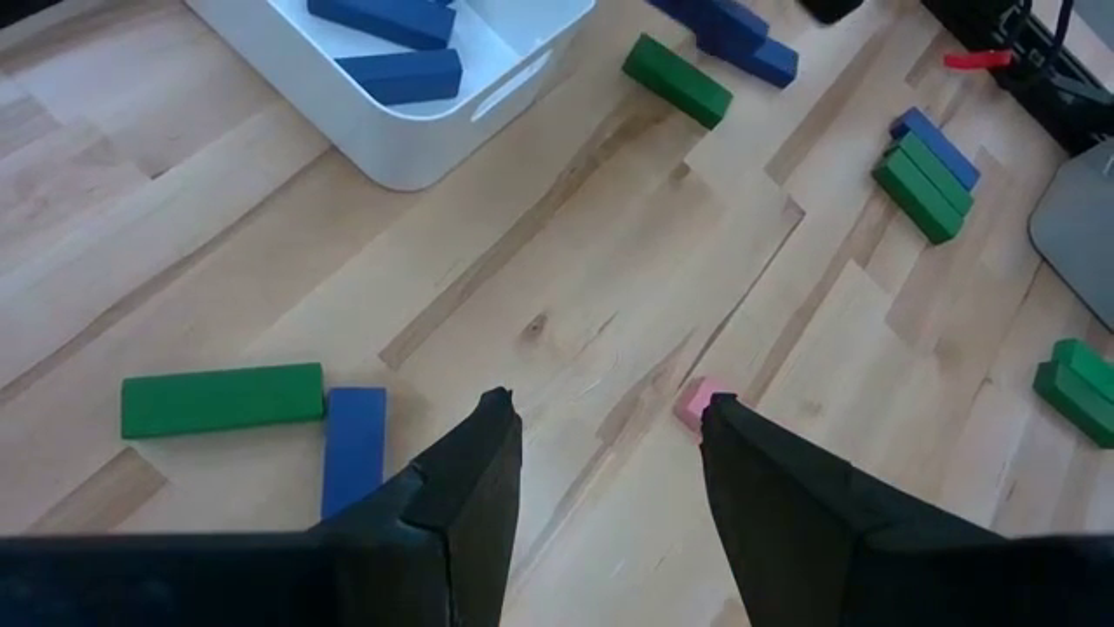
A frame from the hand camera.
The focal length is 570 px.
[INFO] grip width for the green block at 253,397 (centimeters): 2.4
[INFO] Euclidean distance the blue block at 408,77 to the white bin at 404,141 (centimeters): 7.2
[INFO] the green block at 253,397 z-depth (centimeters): 23.9
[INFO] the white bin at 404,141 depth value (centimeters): 24.4
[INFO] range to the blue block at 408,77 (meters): 0.295
